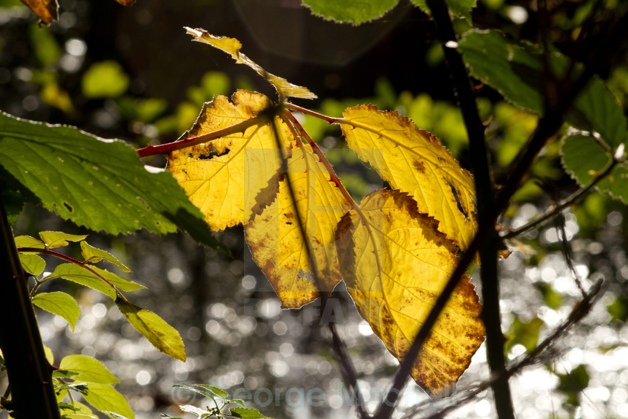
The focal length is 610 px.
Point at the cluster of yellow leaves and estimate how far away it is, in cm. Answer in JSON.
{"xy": [338, 227], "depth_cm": 19.6}
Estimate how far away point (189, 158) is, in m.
0.208
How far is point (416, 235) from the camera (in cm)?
19.3
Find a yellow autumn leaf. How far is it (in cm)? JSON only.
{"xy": [409, 285], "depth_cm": 19.4}
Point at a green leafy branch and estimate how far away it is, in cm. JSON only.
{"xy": [92, 281], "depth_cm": 19.8}
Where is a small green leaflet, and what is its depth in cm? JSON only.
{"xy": [93, 279], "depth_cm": 19.8}
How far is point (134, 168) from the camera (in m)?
0.159
